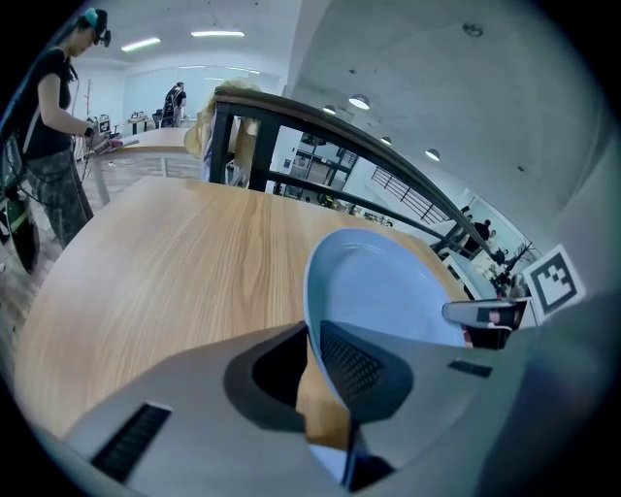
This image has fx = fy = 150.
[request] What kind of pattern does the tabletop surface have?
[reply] Wood grain
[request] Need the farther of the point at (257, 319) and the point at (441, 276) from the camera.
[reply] The point at (441, 276).
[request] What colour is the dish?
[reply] Light blue
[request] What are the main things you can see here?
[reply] A plate held by a gripper, wooden tables, a dark railing, ceiling lights, a square printed marker and several people.
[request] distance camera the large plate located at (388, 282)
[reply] 19 cm.
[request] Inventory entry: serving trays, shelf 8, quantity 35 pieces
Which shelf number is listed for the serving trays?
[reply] Shelf 8
